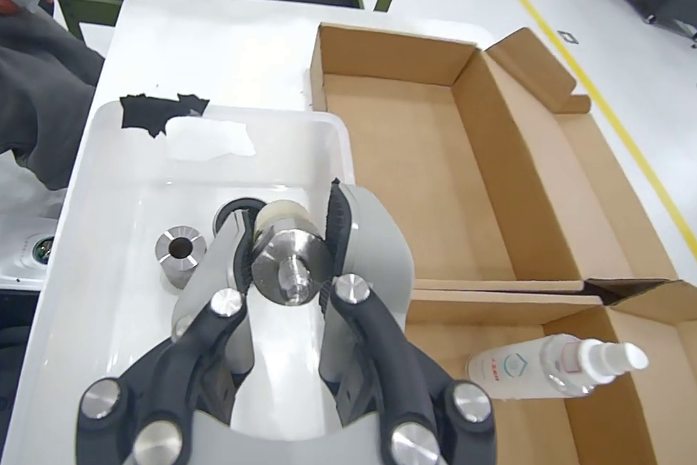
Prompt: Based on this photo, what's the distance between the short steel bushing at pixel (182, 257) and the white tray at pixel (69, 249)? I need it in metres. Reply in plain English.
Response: Between the short steel bushing at pixel (182, 257) and the white tray at pixel (69, 249), the distance is 0.083 metres.

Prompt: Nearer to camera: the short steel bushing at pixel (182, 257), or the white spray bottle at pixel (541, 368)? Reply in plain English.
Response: Depth-wise, of the short steel bushing at pixel (182, 257) and the white spray bottle at pixel (541, 368), the nearer is the white spray bottle.

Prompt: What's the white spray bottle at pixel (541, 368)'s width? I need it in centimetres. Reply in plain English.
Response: The white spray bottle at pixel (541, 368) measures 4.1 centimetres across.

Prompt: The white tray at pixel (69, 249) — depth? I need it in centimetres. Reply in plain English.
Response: From the lens, the white tray at pixel (69, 249) is about 20.7 centimetres away.

